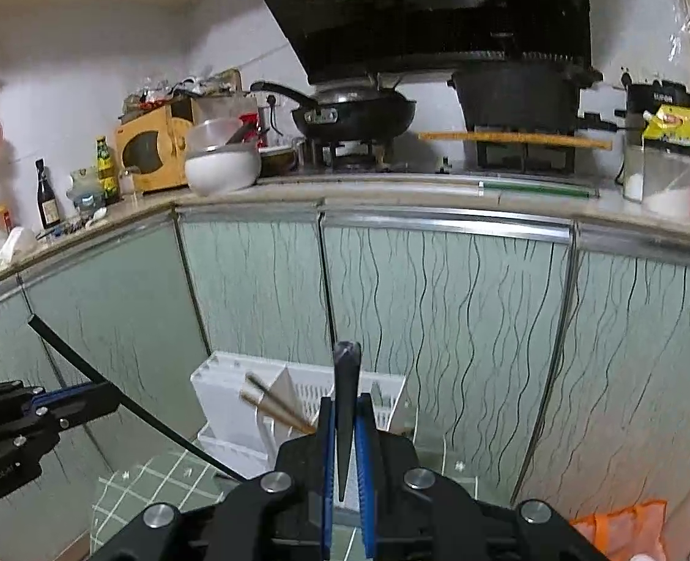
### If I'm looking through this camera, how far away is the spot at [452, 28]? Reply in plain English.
Somewhere near 83.9 centimetres.

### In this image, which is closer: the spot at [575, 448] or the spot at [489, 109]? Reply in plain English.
Should be the spot at [575, 448].

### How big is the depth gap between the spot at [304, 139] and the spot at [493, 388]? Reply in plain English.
That's about 47.2 centimetres.

